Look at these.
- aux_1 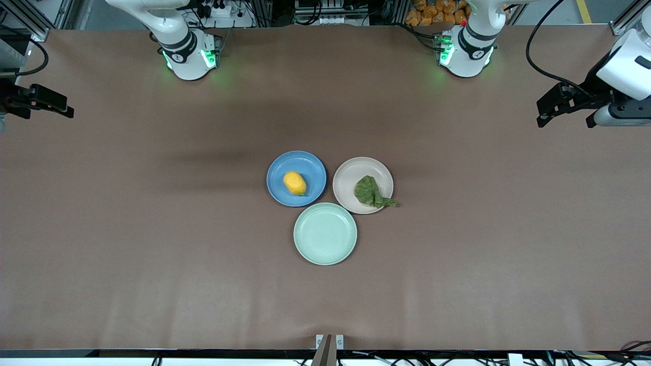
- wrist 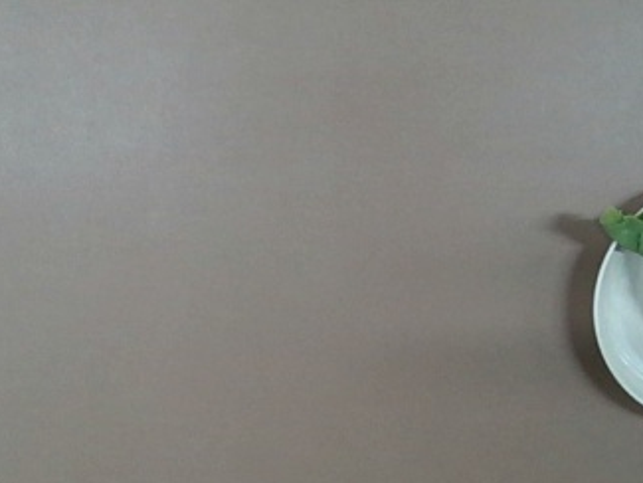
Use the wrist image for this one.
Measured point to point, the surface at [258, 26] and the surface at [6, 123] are 21.9 cm apart.
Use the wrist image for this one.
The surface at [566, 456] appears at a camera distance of 65.4 cm.
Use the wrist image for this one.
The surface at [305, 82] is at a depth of 61.6 cm.
